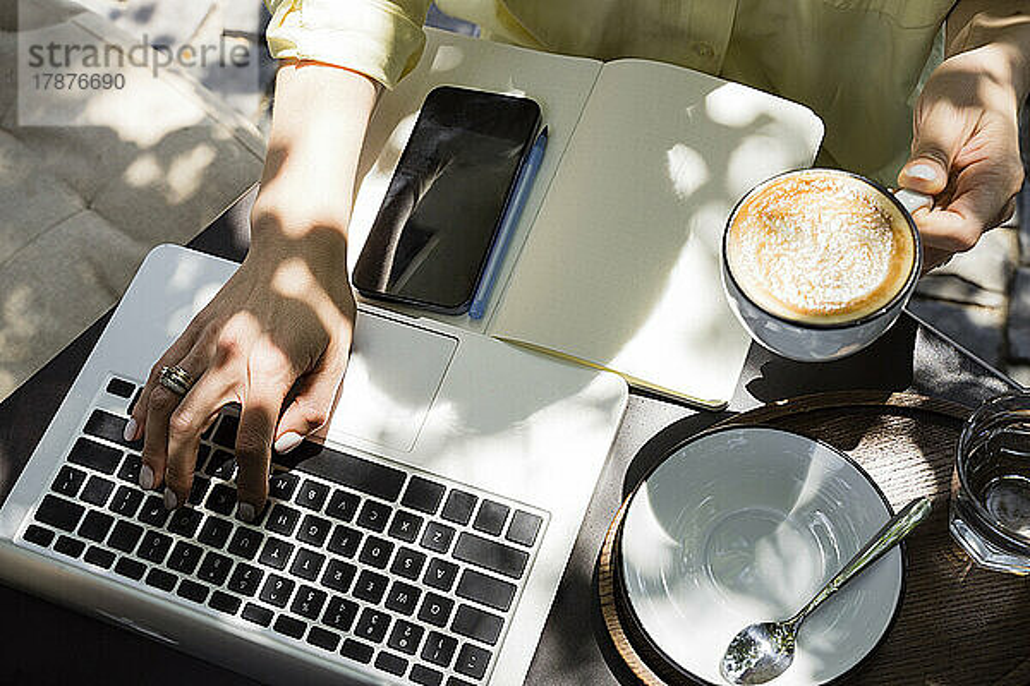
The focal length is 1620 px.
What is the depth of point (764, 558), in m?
0.885
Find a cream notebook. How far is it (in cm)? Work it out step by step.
Position in the image: (613, 204)
Edges: (421, 60), (747, 338)
Span in the image = sqrt((747 - 421)**2 + (338 - 60)**2) = 428 px
Real span ~ 26.0 cm
Depth = focal length * real span / span in the image = 1620 * 26.0 / 428 = 98.4 cm
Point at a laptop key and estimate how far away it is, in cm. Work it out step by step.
Position in the image: (491, 554)
Edges: (457, 544), (524, 566)
Span in the image = sqrt((524 - 457)**2 + (566 - 544)**2) = 71 px
Real span ~ 3.9 cm
Depth = focal length * real span / span in the image = 1620 * 3.9 / 71 = 89.0 cm
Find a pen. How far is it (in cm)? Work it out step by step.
Position in the image: (508, 225)
Edges: (472, 318), (546, 127)
Span in the image = sqrt((546 - 472)**2 + (318 - 127)**2) = 205 px
Real span ~ 12.4 cm
Depth = focal length * real span / span in the image = 1620 * 12.4 / 205 = 98.0 cm
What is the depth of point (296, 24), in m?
1.018
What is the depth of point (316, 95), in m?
1.016
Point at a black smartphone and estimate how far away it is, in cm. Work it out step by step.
Position in the image: (447, 199)
Edges: (397, 300), (496, 93)
Span in the image = sqrt((496 - 397)**2 + (300 - 93)**2) = 229 px
Real span ~ 14.1 cm
Depth = focal length * real span / span in the image = 1620 * 14.1 / 229 = 99.7 cm
